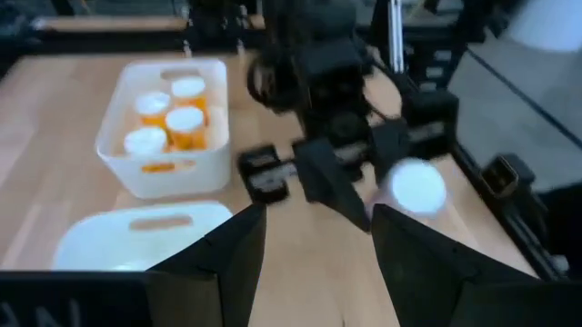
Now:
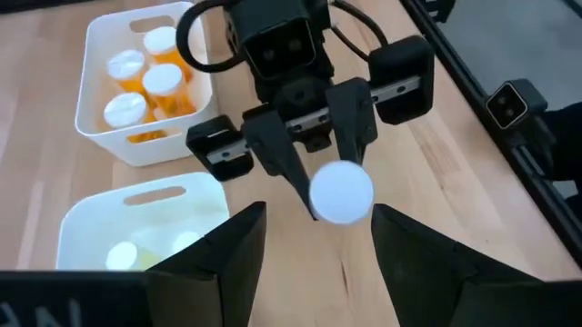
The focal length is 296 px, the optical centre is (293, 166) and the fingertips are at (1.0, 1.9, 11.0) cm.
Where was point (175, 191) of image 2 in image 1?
[181, 219]
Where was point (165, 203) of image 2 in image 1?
[171, 232]
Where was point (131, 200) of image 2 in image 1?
[136, 224]
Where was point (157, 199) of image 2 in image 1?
[163, 226]
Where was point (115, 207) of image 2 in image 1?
[118, 229]
